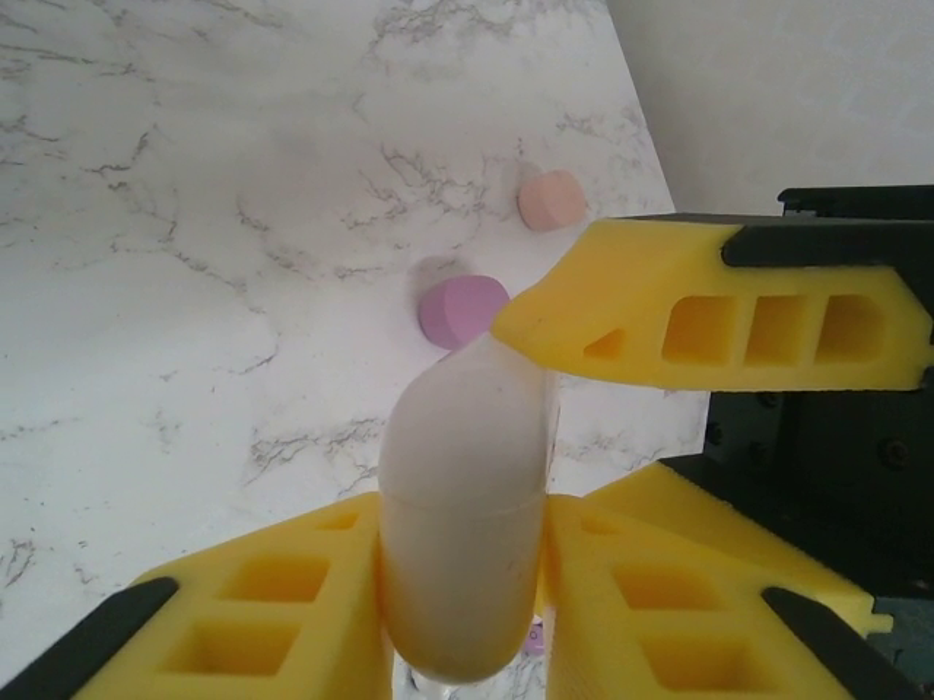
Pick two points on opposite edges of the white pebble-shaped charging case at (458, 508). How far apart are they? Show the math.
Actual size: about 2.0 cm
Edges: (383, 506), (543, 511)
Apparent size = sqrt((543 - 383)^2 + (511 - 506)^2) = 160 px
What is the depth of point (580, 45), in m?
0.532
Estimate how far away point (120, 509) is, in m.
0.197
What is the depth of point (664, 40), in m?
0.638
